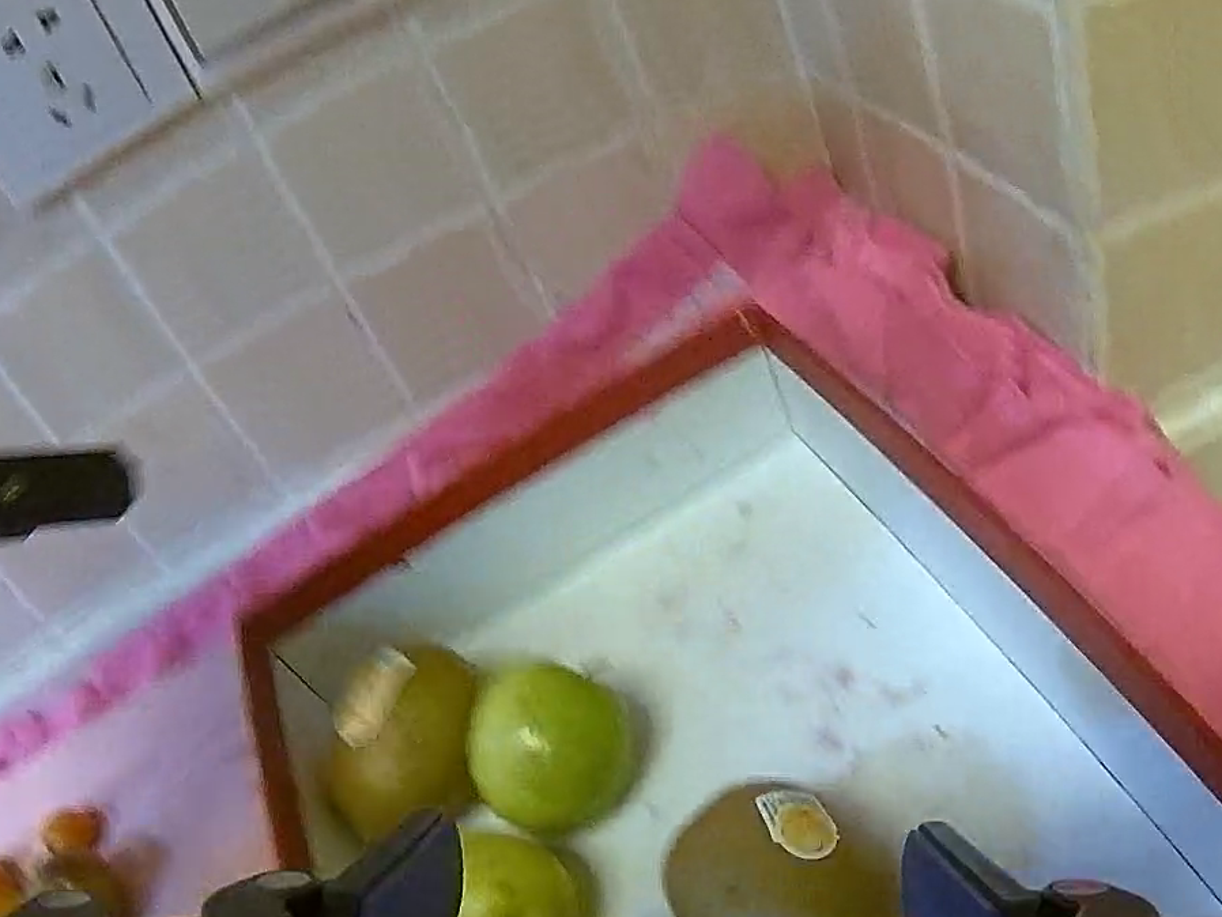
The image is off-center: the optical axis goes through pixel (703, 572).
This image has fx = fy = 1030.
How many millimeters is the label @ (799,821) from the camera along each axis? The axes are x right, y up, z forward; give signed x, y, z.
28, -55, 244
